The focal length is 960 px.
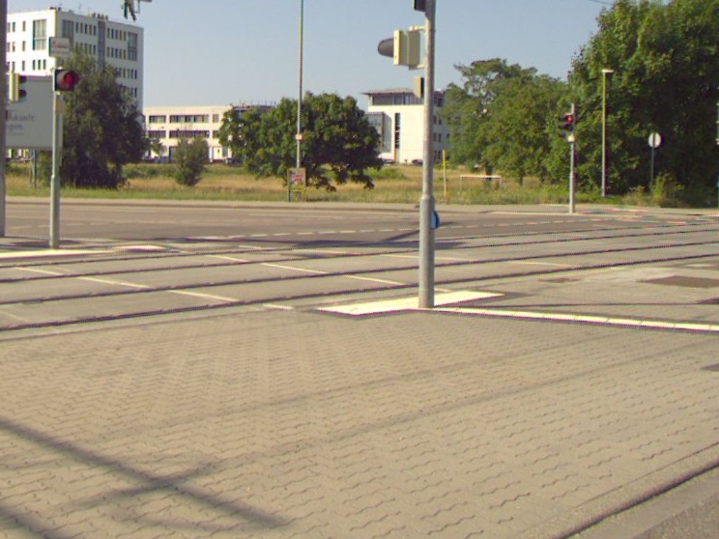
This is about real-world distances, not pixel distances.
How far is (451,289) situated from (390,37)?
128 inches

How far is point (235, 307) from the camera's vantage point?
415 inches

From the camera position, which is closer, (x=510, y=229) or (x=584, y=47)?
(x=510, y=229)

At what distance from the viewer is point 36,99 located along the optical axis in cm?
5116

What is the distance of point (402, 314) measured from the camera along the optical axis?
10.0 m

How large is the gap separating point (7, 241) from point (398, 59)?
30.5 feet

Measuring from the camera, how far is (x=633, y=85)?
43.3 metres

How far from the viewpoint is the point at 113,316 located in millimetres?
9605

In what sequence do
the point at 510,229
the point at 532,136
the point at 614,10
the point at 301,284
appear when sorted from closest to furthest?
the point at 301,284
the point at 510,229
the point at 614,10
the point at 532,136

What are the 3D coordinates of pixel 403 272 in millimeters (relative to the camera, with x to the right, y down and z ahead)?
(585, 38, 14183)

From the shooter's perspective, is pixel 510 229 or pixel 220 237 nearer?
pixel 220 237

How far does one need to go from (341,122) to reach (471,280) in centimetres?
4172

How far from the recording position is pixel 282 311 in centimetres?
1011

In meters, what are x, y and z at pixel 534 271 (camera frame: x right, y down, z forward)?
(2.51, 0.00, 15.10)

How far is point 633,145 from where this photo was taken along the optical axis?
44479 millimetres

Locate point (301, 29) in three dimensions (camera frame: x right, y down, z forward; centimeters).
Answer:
(-217, -873, 3607)

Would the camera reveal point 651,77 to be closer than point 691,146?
Yes

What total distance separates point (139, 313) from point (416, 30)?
4.26 m

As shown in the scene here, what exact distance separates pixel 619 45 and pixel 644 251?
26594mm

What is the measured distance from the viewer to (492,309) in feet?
34.8

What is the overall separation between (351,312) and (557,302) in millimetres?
2423

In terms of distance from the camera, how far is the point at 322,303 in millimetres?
10863

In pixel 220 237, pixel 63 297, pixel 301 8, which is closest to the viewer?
pixel 63 297
